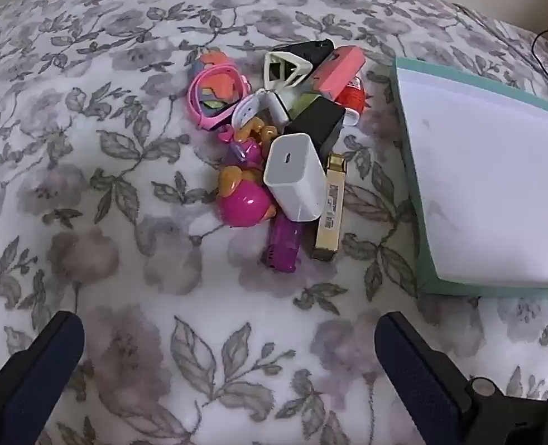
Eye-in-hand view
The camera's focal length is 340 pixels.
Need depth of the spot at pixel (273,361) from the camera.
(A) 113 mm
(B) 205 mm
B
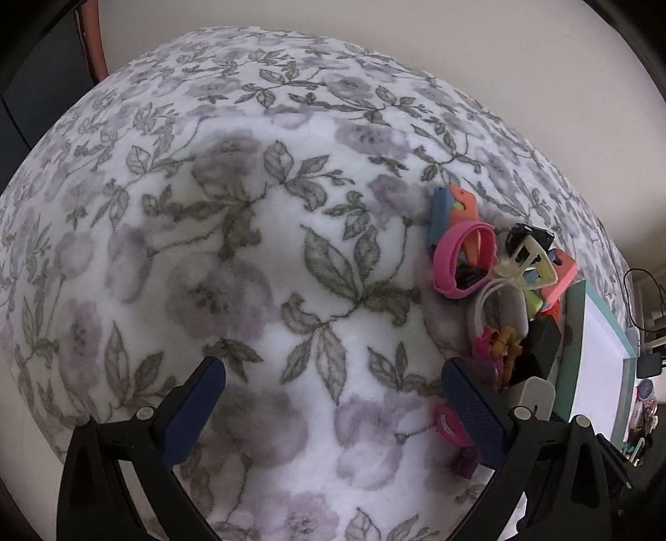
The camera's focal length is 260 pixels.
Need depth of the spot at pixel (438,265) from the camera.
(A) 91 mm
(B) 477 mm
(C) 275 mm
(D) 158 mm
D
